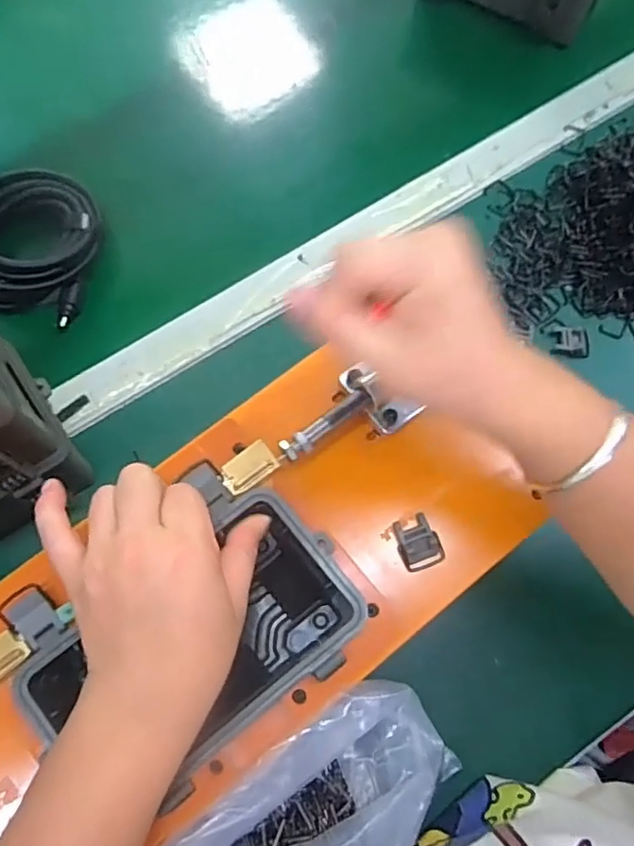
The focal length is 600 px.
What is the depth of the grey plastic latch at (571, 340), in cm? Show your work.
Opposite edges: (550, 348), (589, 347)
Real size: about 3.2 cm
Size in pixels = sqrt((589 - 550)^2 + (348 - 347)^2) = 39 px
Depth = focal length * real size / size in pixels = 600 * 3.2 / 39 = 49.2 cm
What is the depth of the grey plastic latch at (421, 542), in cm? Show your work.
Opposite edges: (416, 514), (436, 565)
Real size: about 3.4 cm
Size in pixels = sqrt((436 - 416)^2 + (565 - 514)^2) = 55 px
Depth = focal length * real size / size in pixels = 600 * 3.4 / 55 = 37.1 cm
